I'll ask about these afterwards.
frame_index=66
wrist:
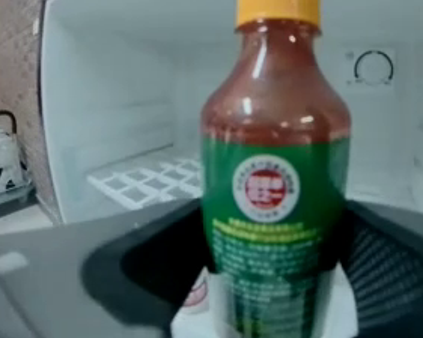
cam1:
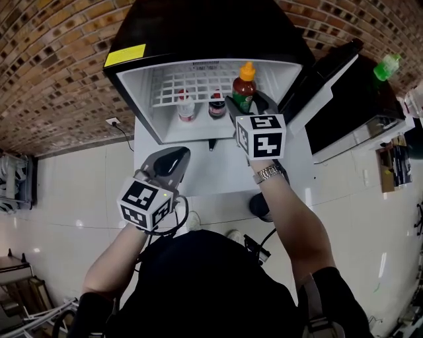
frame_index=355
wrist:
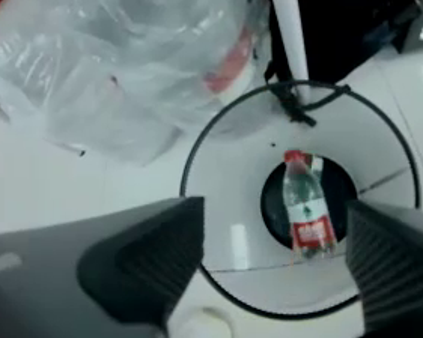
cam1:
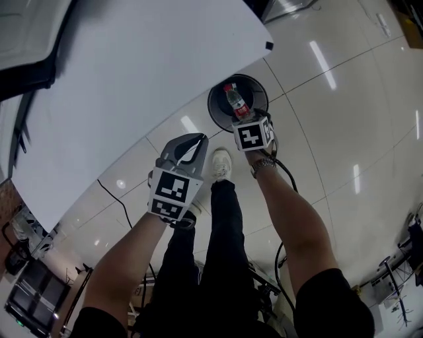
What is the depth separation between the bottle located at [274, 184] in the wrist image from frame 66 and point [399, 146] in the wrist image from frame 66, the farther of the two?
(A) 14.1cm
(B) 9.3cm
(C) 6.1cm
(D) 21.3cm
(A) 14.1cm

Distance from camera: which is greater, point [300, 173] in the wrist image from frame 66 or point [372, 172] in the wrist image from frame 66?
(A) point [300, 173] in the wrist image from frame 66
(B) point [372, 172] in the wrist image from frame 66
(B) point [372, 172] in the wrist image from frame 66

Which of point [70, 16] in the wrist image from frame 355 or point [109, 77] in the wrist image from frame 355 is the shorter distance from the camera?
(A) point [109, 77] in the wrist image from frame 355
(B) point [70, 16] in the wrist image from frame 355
(B) point [70, 16] in the wrist image from frame 355

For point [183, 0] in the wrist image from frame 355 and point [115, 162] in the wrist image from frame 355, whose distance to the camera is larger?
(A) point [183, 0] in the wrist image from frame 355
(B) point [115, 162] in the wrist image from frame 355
(B) point [115, 162] in the wrist image from frame 355

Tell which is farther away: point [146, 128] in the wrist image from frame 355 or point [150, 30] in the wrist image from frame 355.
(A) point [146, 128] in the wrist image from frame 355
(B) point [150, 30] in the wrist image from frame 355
(A) point [146, 128] in the wrist image from frame 355

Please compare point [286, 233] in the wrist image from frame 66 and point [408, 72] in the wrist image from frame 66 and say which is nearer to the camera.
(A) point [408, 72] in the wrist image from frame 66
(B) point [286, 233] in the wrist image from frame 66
(B) point [286, 233] in the wrist image from frame 66

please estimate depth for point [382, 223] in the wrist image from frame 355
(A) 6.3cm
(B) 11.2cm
(A) 6.3cm

